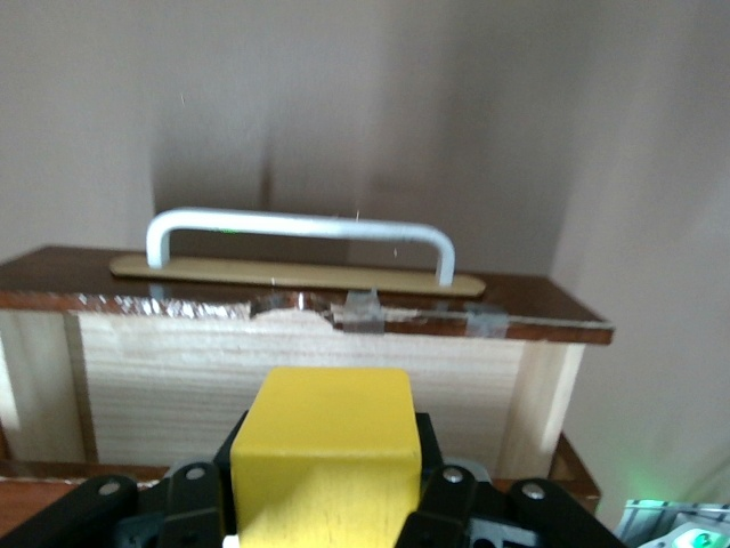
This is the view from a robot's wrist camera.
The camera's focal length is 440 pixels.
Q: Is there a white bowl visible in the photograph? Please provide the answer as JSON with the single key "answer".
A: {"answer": "no"}
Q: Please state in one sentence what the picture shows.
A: The picture shows a yellow block between the black fingers of a gripper, in front of a wooden structure with a light-coloured handle on top.
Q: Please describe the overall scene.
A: A gripper with black fingers is positioned at the bottom of the view with a yellow block between them. Behind it stands a wooden structure with a dark brown top, pale panels, pieces of clear tape along its edge and a light-coloured handle. A plain greyish wall forms the background, and a green light glows in the lower right corner.
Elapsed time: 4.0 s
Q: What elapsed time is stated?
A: 4.0 s
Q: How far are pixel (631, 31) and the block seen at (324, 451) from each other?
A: 39.5 cm
